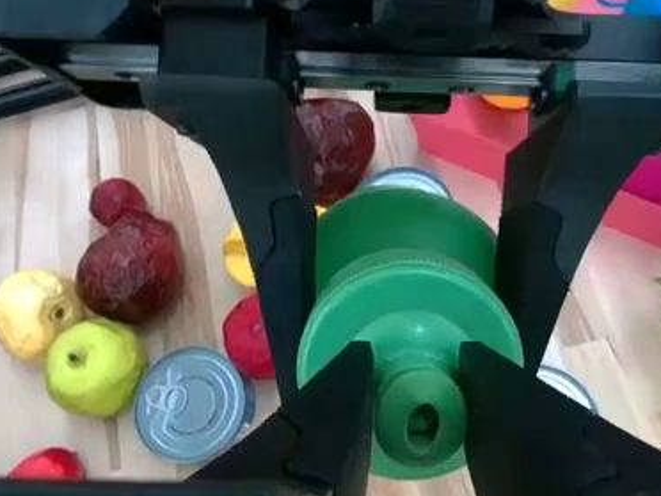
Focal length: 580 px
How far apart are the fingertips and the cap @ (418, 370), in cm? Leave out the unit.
1.1
